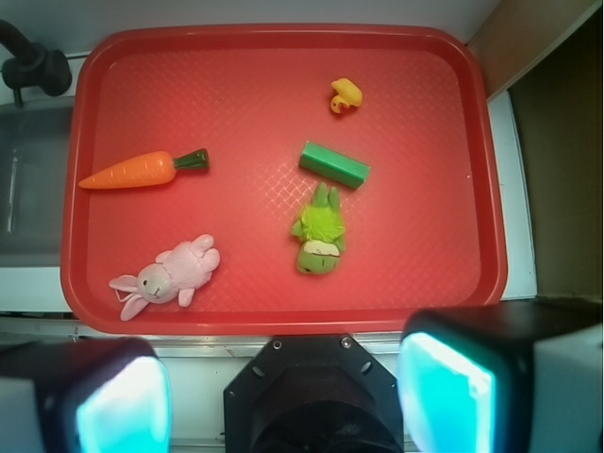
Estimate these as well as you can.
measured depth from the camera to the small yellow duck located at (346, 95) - 288 millimetres
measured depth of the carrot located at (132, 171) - 273 millimetres
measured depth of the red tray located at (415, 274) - 287 millimetres
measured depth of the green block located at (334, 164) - 277 millimetres
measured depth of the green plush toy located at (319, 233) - 260 millimetres
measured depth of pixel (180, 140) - 296 millimetres
